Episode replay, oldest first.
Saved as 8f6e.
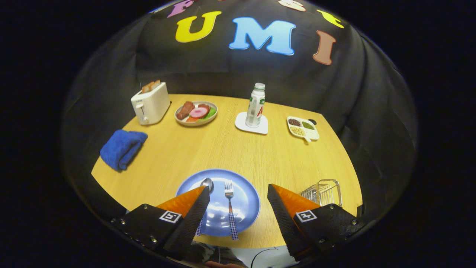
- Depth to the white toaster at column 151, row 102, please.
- ~37.8 cm
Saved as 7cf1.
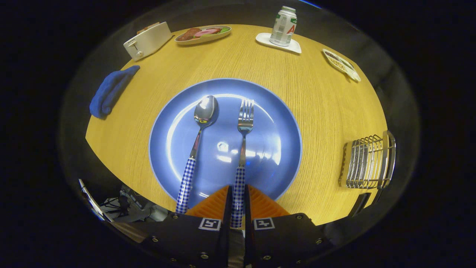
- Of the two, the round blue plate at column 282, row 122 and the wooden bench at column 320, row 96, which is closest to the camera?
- the round blue plate
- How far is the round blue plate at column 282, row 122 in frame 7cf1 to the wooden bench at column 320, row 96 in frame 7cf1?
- ~13.4 cm
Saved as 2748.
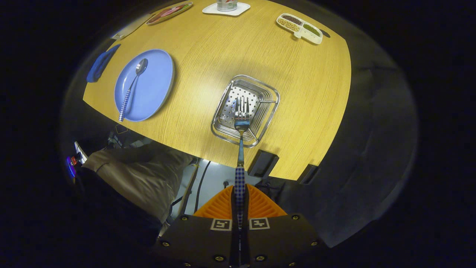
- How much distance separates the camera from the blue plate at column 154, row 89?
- ~21.2 cm
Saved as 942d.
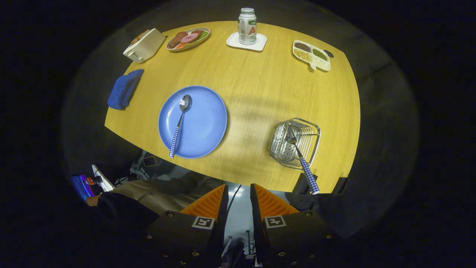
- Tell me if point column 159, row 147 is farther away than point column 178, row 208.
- yep
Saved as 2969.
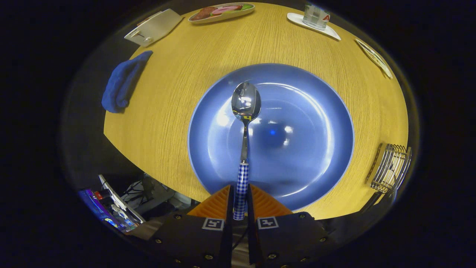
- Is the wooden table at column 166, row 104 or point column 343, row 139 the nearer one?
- point column 343, row 139
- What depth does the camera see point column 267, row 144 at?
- ~14.5 cm
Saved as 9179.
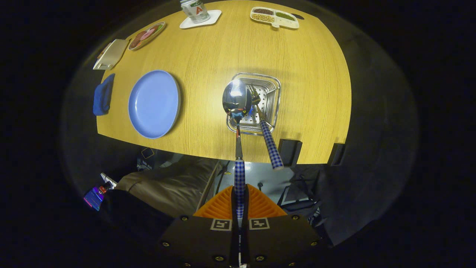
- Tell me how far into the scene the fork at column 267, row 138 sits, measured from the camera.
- ~16.7 cm
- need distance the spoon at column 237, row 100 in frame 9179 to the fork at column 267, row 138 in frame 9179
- ~7.1 cm
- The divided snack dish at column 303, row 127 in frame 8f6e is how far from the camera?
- ~53.2 cm
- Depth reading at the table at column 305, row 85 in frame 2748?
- ~25.0 cm
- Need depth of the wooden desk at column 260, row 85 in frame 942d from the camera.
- ~31.6 cm
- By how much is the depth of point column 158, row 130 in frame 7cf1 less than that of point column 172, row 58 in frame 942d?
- 19.3 cm
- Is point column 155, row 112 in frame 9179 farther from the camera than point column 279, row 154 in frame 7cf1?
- yep
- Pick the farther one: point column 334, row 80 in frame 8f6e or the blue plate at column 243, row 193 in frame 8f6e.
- point column 334, row 80 in frame 8f6e
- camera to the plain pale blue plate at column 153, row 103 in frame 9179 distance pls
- ~26.8 cm
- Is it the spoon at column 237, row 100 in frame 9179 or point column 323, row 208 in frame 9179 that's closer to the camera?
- the spoon at column 237, row 100 in frame 9179
